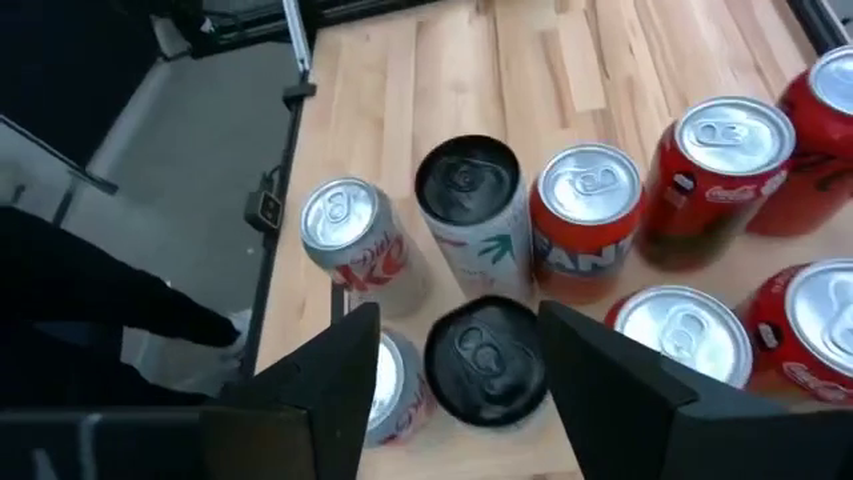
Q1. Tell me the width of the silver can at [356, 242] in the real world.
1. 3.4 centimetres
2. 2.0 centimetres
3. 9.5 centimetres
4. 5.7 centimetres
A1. 4

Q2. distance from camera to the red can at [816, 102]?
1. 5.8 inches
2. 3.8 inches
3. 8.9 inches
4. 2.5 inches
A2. 3

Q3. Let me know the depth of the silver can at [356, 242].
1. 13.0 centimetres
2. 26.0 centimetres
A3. 2

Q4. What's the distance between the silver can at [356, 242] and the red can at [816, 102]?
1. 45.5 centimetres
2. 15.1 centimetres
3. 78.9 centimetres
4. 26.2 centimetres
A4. 4

